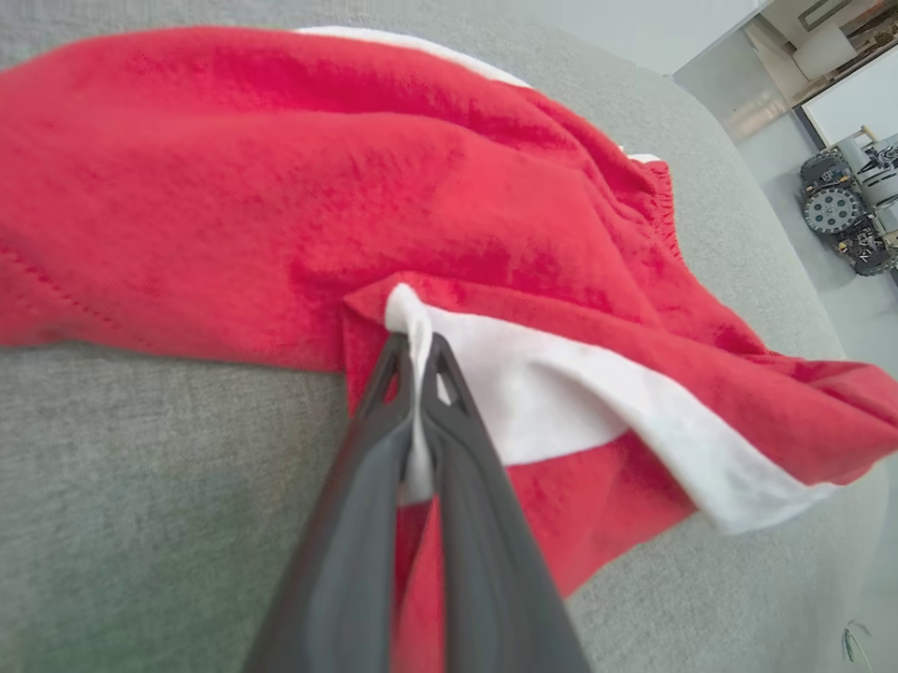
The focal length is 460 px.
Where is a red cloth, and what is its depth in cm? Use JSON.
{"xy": [175, 194], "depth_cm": 8.4}
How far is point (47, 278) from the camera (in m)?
0.07
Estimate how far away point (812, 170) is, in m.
2.42
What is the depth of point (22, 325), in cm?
7.5
